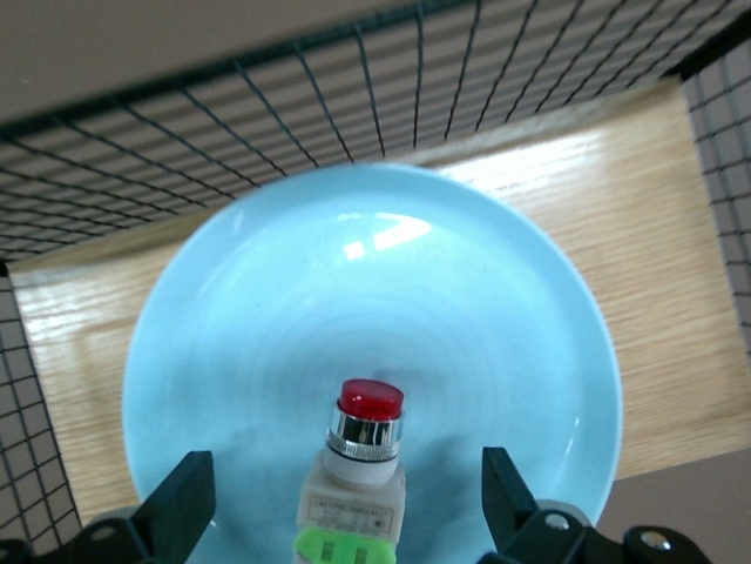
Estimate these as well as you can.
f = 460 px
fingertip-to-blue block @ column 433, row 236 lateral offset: Not found
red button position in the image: column 370, row 401
